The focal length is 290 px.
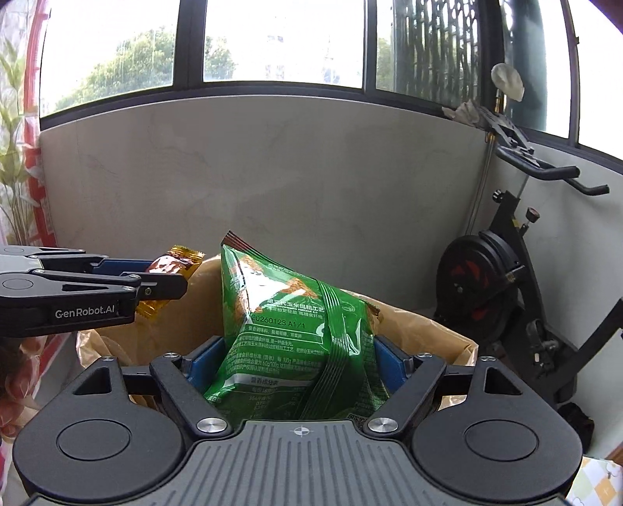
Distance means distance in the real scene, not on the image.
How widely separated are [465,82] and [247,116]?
120.9 centimetres

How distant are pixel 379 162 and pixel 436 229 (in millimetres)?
475

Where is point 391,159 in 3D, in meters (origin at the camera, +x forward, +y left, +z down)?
(1.086, -0.366, -0.454)

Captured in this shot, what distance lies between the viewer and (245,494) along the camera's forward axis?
3.7 cm

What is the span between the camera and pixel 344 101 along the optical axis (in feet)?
3.055

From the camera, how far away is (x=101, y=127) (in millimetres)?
751

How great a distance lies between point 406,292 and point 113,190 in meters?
1.417

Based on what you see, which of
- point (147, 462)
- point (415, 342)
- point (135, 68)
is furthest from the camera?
point (135, 68)

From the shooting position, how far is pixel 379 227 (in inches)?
48.24

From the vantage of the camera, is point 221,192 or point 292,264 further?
point 292,264

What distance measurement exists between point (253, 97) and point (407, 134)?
63.3cm

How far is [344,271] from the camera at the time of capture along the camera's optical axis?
1290 millimetres

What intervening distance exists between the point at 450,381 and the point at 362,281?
1281 mm

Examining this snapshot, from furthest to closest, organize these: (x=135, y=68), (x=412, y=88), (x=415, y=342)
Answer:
(x=412, y=88) > (x=135, y=68) > (x=415, y=342)

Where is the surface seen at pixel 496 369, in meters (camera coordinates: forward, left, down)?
(0.073, -0.061, 0.031)

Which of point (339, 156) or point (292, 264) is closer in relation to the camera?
point (339, 156)

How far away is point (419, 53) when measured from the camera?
1.057 metres

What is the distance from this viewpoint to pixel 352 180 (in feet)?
3.583

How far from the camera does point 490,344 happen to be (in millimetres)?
998

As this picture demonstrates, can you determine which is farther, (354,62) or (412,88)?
(412,88)

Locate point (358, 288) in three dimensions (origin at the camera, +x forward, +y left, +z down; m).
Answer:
(1.352, -0.264, 0.088)

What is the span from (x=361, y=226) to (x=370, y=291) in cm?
34.8

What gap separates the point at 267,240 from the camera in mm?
1126
